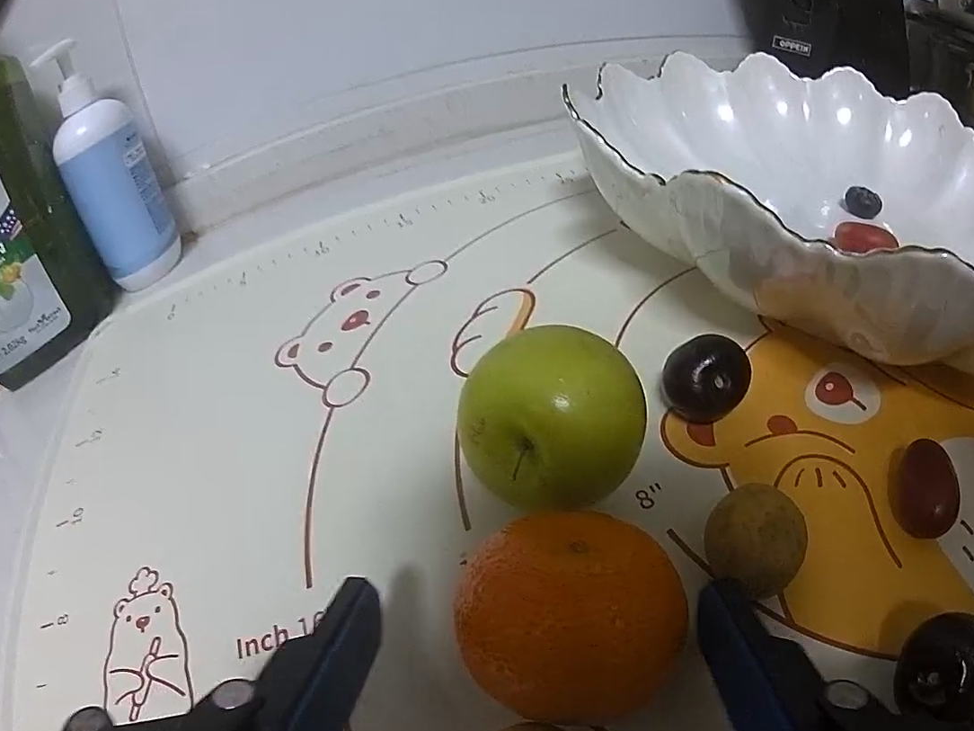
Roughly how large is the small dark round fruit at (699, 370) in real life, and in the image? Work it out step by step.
Real size ≈ 2.5 cm
Edge pixels: (679, 346), (732, 409)
Apparent size = sqrt((732 - 679)^2 + (409 - 346)^2) = 82 px
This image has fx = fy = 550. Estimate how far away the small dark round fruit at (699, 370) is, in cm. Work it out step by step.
Distance from the camera = focal length * real size / apparent size = 550 * 2.5 / 82 = 16.8 cm
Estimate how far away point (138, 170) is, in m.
0.25
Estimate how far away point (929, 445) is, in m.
0.14
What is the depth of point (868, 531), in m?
0.14
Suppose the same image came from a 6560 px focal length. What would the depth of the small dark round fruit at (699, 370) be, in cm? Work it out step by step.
Distance from the camera = focal length * real size / apparent size = 6560 * 2.5 / 82 = 200.0 cm
